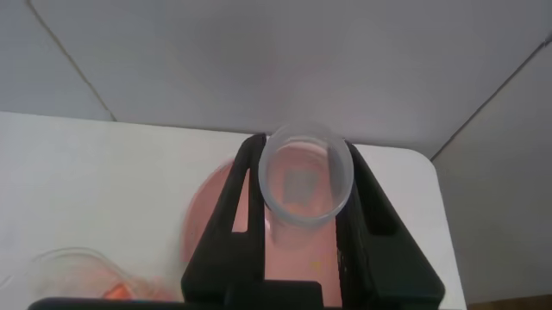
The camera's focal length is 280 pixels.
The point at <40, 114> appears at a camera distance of 35.0 cm.
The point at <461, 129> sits 30.2 cm from the camera.
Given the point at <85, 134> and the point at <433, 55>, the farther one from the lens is the point at <85, 134>.
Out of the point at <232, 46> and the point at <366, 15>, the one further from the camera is the point at <232, 46>.
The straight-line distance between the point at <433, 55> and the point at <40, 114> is 44.4 cm.
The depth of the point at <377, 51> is 23.0 cm.
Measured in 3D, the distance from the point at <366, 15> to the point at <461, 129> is 18.3 cm.
